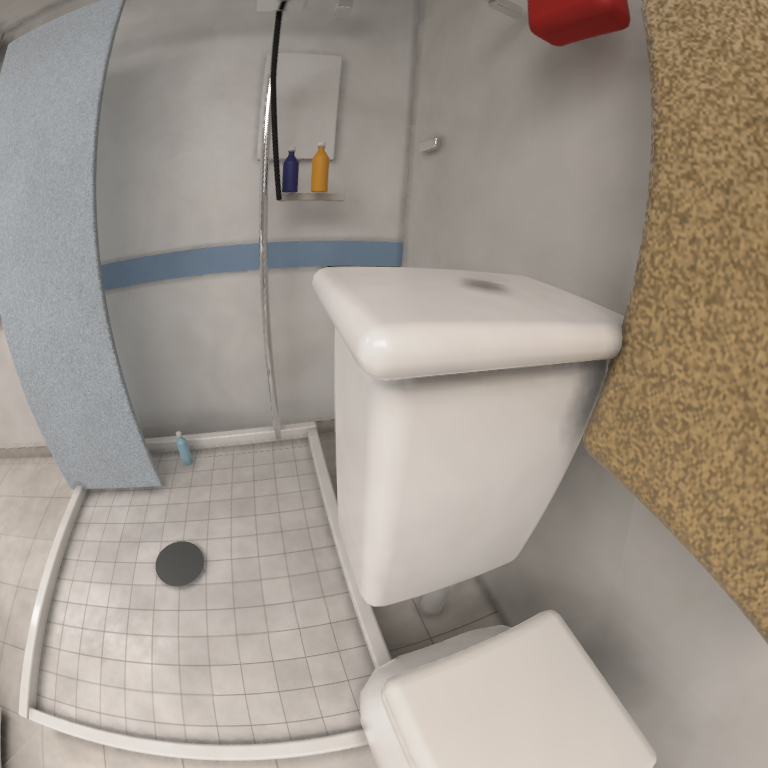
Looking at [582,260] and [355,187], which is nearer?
[582,260]

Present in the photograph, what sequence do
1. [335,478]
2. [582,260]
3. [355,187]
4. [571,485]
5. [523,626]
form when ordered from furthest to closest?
[335,478], [355,187], [571,485], [582,260], [523,626]

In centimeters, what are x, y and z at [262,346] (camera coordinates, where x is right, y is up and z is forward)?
(-60.0, 18.5, 155.1)

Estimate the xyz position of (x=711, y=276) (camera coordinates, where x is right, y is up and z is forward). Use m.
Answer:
(0.345, 0.113, 0.212)

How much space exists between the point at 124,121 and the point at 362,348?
1675mm

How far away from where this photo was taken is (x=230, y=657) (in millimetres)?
662

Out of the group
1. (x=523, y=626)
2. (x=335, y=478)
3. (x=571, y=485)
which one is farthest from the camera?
(x=335, y=478)

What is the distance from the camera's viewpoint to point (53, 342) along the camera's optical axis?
29.92 inches

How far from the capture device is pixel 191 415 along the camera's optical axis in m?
1.584

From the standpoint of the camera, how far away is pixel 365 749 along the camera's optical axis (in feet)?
1.735

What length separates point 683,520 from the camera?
256 mm

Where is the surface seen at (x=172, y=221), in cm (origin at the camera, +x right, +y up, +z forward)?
(-92.9, 71.4, 112.2)

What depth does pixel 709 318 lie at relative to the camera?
224mm

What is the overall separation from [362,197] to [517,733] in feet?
5.869

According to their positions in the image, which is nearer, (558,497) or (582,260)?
(582,260)

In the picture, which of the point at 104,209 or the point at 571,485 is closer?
the point at 571,485

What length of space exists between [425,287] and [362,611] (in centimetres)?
92.2

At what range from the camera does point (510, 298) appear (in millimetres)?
395

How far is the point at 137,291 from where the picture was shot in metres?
1.200

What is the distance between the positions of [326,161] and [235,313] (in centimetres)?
80.6

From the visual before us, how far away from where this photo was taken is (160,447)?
1.383 m

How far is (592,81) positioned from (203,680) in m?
1.811

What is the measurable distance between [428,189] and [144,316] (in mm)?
1412
